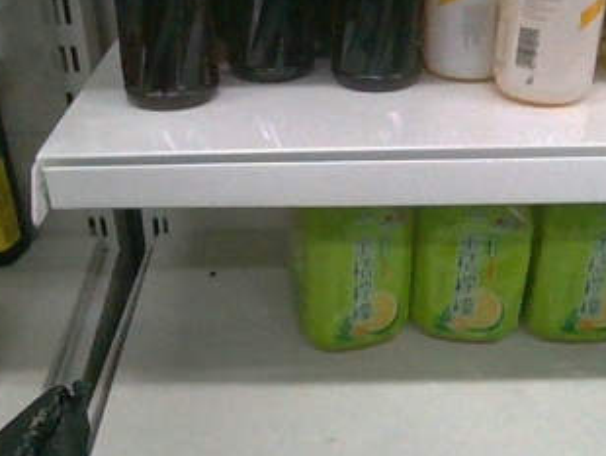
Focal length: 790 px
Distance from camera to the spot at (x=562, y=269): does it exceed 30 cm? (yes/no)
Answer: yes
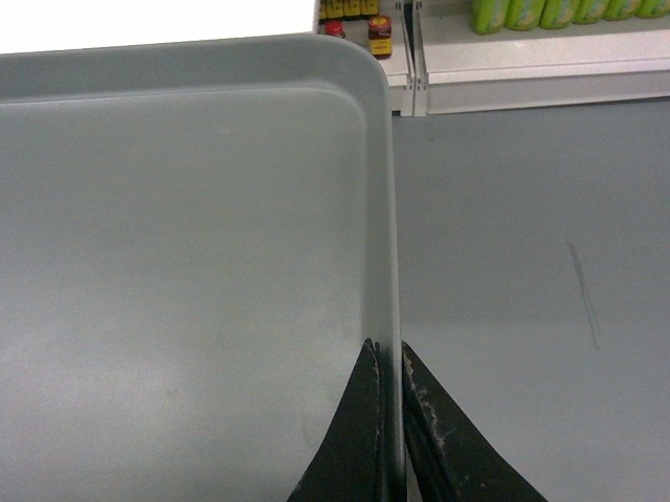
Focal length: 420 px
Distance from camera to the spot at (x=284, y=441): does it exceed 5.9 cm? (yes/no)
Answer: yes
